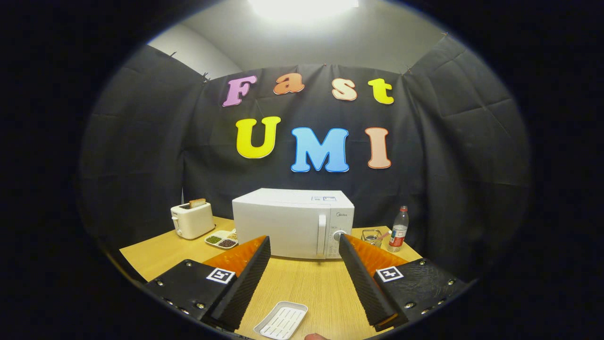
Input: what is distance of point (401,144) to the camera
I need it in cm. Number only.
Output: 82.4
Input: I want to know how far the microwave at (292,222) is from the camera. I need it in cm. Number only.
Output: 44.0
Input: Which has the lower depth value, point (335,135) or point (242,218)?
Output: point (242,218)
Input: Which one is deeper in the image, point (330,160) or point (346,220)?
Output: point (330,160)
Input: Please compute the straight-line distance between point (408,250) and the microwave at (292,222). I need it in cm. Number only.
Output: 45.7
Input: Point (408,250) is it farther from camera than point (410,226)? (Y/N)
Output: N
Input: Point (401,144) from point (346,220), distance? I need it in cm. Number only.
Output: 73.2
